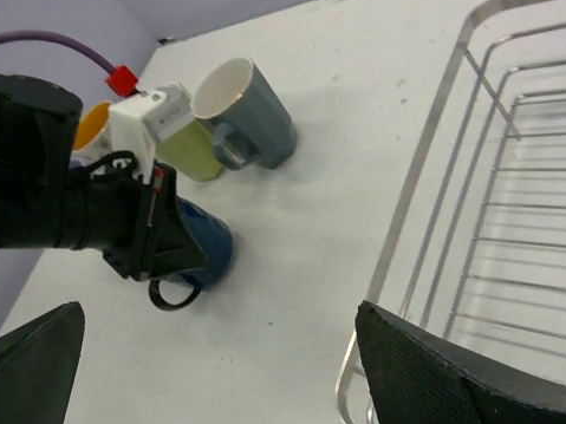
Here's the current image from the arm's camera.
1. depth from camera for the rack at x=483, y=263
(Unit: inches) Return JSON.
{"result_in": 13.7}
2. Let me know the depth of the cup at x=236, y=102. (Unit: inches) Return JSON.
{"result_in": 17.7}
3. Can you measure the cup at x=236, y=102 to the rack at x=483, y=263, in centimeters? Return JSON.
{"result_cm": 25.9}
